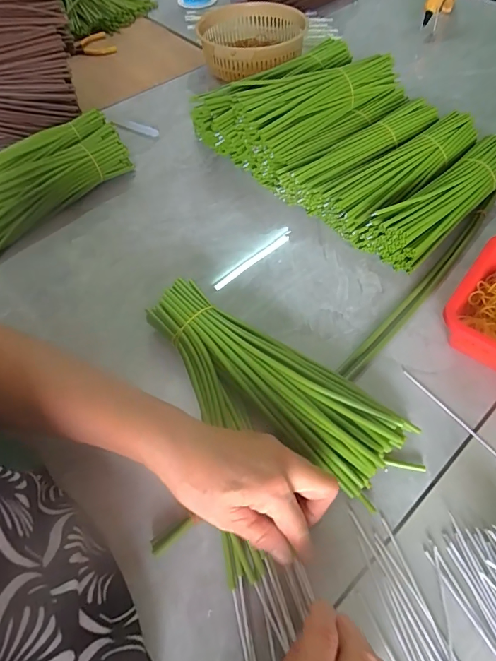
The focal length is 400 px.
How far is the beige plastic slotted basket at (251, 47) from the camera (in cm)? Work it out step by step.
Edge pixels: (196, 31), (306, 31)
True size ~ 21.8 cm
Size in pixels = 306 - 196 = 110 px
Distance = focal length * true size / size in pixels = 400 * 21.8 / 110 = 79.3 cm
